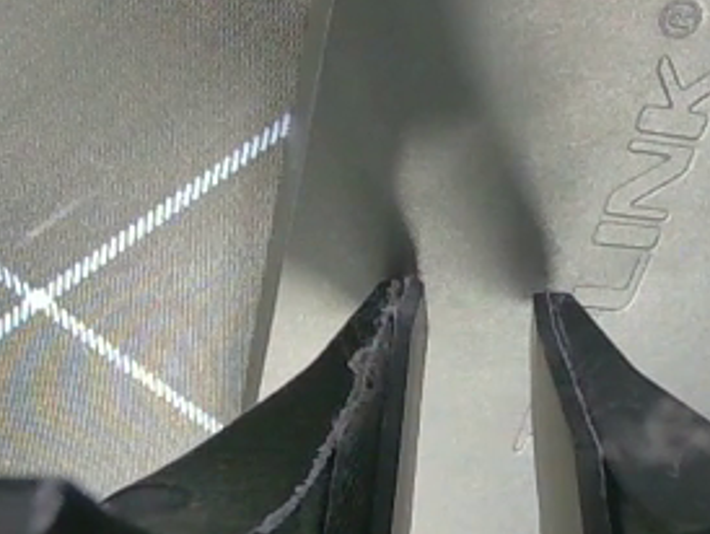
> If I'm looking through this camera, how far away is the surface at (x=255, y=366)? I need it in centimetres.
That's 17.1 cm.
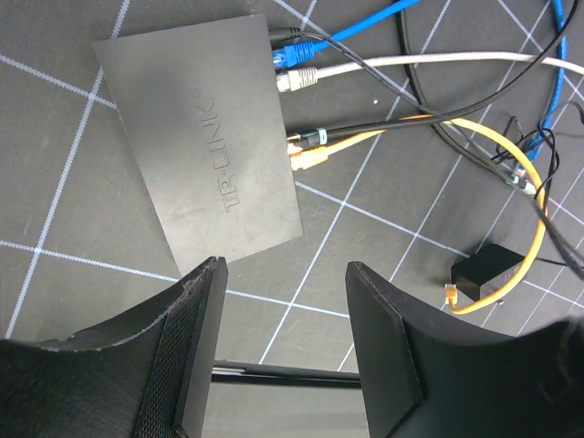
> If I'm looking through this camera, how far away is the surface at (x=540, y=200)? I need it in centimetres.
That's 41.8 cm.
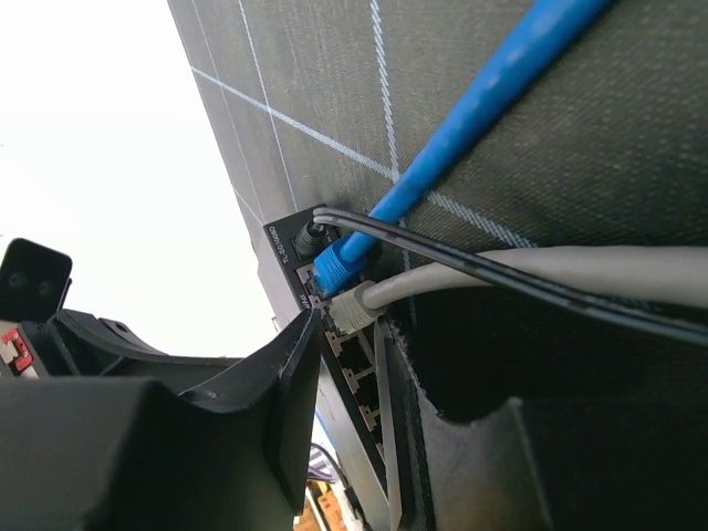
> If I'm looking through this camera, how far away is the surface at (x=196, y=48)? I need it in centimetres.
That's 29.5 cm.
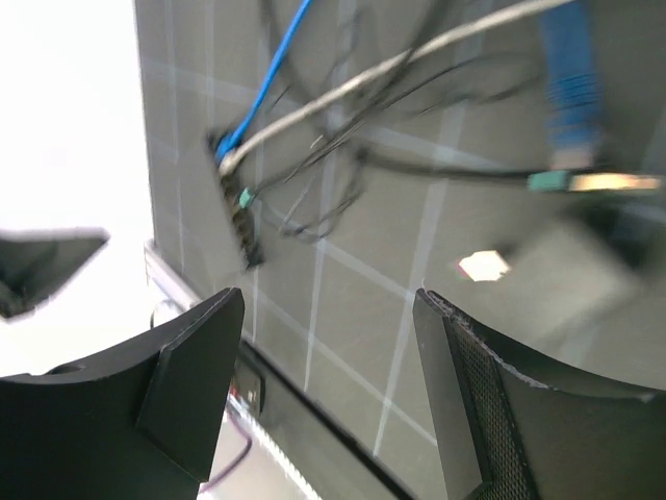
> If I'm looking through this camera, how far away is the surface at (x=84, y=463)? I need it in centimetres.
That's 6.5 cm.
